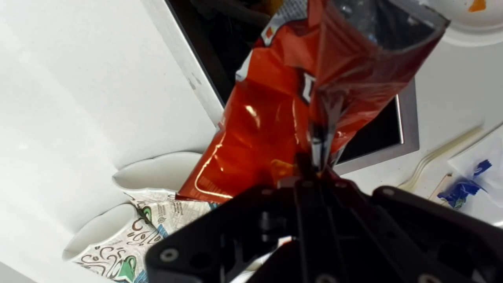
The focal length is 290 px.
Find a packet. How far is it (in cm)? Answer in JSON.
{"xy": [341, 50], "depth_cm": 11.8}
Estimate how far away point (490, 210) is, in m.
0.376
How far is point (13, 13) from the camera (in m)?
0.217
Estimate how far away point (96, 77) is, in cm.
24.9
